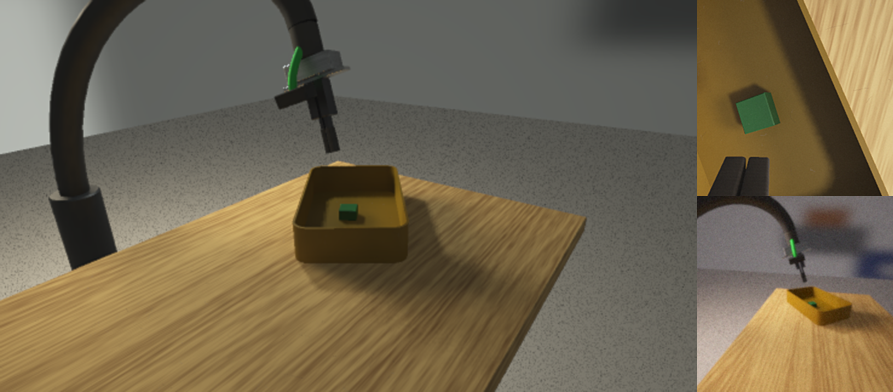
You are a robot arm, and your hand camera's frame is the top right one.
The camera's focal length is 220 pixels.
Query: Give me the range from the camera to the bin at pixel <729, 51>.
Result: 21.5 cm.
Query: From where this photo was taken, how far away is the spot at pixel <710, 160>?
Result: 22.1 cm.
Query: How much distance separates the camera from the block at pixel <757, 112>?
Result: 18.9 cm.
Query: Estimate the camera's range to the spot at pixel <825, 77>.
Result: 19.5 cm.
Query: Give me the depth of the spot at pixel <774, 147>.
Result: 20.6 cm.
